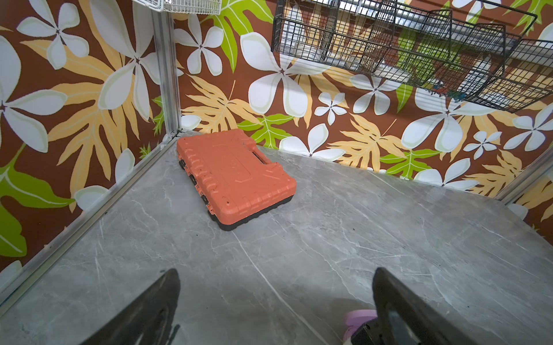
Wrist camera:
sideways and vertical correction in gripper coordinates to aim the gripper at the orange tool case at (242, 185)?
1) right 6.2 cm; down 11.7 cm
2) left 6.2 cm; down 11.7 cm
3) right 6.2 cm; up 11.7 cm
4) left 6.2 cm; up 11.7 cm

2) left 6.2 cm; down 11.7 cm

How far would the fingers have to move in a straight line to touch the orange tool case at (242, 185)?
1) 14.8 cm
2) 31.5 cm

2) 31.5 cm

